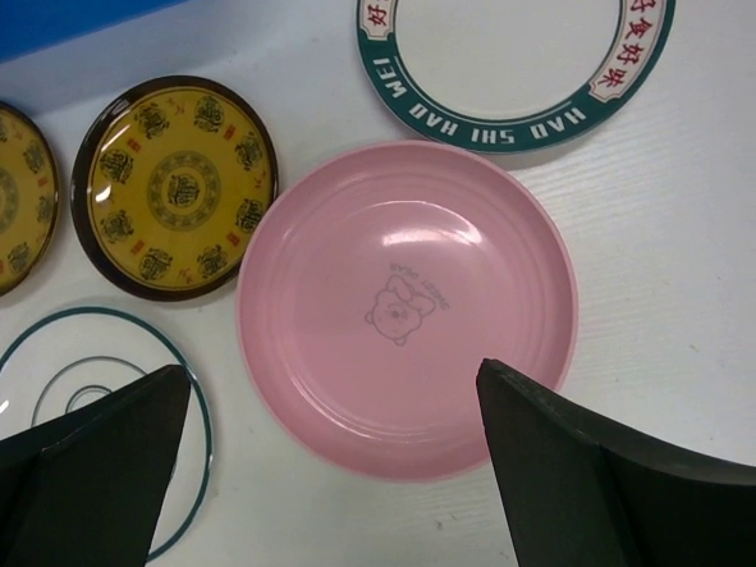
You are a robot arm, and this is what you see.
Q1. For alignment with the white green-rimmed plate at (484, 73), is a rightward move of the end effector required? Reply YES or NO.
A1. YES

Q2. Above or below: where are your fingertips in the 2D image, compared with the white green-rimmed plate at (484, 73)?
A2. below

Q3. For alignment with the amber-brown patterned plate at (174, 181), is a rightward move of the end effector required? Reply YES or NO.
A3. NO

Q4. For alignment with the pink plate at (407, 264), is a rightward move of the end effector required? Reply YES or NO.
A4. YES

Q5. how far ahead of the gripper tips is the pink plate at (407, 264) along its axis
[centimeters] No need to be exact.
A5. 15 cm

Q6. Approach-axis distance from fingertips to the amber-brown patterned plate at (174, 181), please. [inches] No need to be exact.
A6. 8 in

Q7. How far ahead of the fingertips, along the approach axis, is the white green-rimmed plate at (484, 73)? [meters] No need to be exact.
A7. 0.24 m

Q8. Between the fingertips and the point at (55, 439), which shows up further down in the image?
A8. the point at (55, 439)

